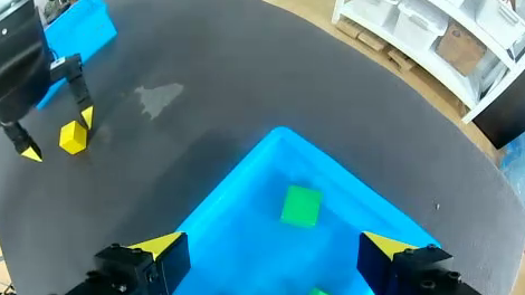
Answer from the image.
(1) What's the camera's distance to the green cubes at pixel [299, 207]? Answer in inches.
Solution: 7.7 inches.
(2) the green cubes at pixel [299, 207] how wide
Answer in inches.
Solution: 1.2 inches.
